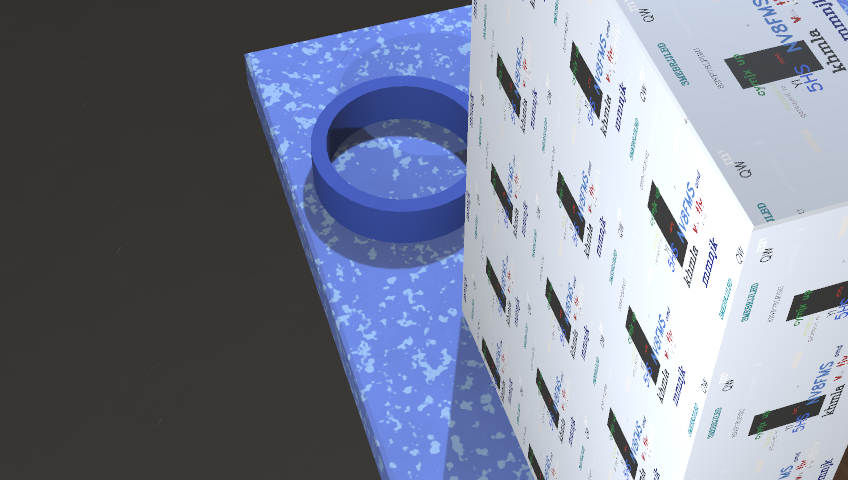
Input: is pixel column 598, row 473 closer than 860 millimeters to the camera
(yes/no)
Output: yes
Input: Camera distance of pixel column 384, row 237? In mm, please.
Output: ~711 millimeters
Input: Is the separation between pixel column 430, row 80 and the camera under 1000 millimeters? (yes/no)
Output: yes
